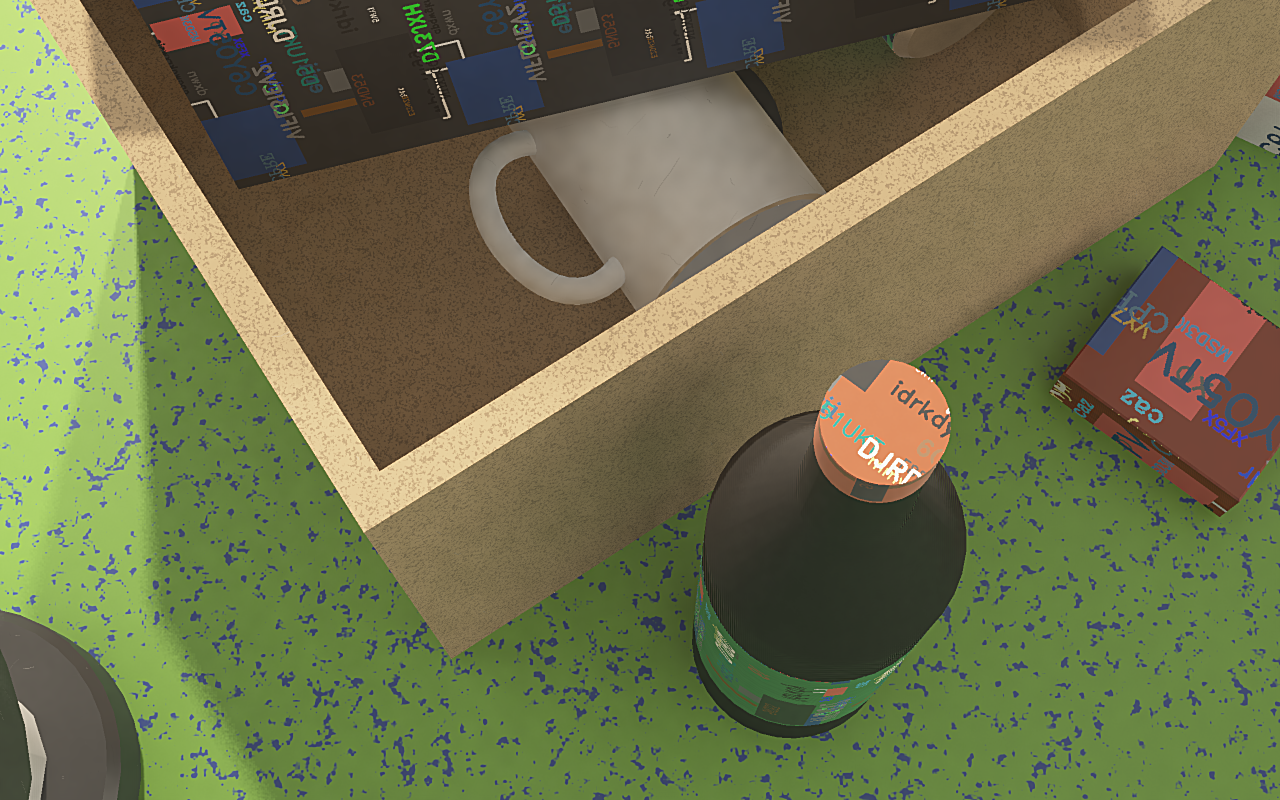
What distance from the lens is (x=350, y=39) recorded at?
0.583 metres

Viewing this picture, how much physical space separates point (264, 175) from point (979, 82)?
31.4 cm

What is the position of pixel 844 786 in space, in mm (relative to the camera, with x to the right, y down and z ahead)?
(78, 148, 678)

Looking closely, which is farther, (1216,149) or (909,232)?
(1216,149)

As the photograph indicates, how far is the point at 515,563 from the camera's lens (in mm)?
620

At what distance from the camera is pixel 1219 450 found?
2.261 feet

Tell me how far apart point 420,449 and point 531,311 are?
24.8cm

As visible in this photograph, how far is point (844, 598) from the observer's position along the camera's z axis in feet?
1.579

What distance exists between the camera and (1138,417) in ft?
2.274

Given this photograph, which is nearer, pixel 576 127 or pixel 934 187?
pixel 934 187

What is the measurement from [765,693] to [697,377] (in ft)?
0.373

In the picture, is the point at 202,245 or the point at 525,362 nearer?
the point at 202,245

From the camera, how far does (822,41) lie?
0.621 metres

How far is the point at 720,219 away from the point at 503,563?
14.1cm

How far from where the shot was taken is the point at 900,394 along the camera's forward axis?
40.9cm

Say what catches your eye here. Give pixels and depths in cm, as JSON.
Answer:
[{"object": "box", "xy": [1183, 382], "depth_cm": 69.7}]

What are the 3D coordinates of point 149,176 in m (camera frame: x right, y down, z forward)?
(-0.142, -0.065, 0.515)

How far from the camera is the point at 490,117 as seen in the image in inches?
24.61
